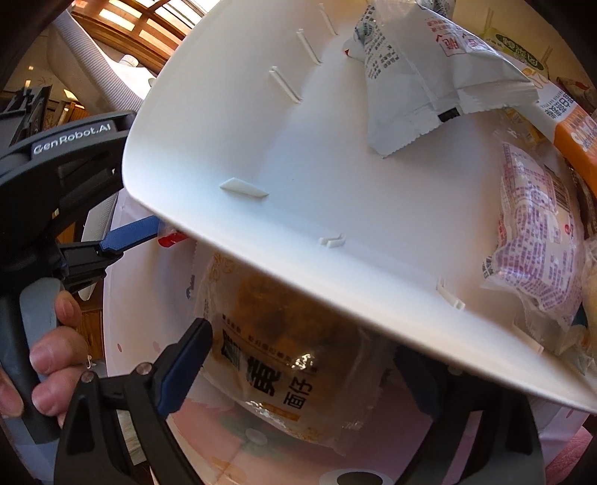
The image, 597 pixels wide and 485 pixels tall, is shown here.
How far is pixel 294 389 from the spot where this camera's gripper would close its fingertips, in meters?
0.043

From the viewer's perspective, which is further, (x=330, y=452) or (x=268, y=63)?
(x=330, y=452)

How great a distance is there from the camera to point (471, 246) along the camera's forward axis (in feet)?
0.304

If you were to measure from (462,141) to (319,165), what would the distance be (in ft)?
0.278

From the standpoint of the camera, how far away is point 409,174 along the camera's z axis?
103 mm

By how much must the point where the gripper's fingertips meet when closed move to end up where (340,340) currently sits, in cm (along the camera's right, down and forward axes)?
(1.6, -0.1, -3.9)

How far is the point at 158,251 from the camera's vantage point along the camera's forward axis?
0.563 ft

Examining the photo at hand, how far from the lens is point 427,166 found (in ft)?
0.325

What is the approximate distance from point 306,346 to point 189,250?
115 millimetres

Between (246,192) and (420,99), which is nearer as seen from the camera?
(420,99)

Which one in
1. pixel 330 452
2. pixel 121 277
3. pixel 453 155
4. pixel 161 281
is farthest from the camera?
pixel 121 277

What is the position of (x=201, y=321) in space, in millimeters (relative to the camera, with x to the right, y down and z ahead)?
(-47, 31, 100)

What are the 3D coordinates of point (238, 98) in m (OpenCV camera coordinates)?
(-0.028, -0.074, 0.085)

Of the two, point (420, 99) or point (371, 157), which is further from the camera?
point (371, 157)

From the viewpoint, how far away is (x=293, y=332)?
9.5cm

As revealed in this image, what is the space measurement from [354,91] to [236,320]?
0.146 metres

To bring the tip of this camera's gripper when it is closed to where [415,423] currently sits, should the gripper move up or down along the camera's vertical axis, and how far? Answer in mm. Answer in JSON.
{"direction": "down", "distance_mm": 72}

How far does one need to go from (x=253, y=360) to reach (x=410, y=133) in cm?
13.4

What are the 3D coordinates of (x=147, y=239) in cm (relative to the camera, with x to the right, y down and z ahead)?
(-12.1, -1.4, 15.3)

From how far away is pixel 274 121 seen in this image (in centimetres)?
11.3

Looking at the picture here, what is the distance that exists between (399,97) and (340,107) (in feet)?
0.137

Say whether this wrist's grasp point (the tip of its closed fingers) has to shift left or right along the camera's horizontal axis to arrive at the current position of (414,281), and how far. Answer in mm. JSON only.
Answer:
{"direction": "right", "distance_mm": 55}

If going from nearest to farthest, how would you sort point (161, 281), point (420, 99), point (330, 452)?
1. point (420, 99)
2. point (330, 452)
3. point (161, 281)

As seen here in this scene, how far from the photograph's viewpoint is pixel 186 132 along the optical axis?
0.235 feet

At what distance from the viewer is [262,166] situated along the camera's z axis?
12.1cm

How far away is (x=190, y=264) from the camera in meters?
0.157

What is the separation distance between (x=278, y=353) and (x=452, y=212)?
109 mm
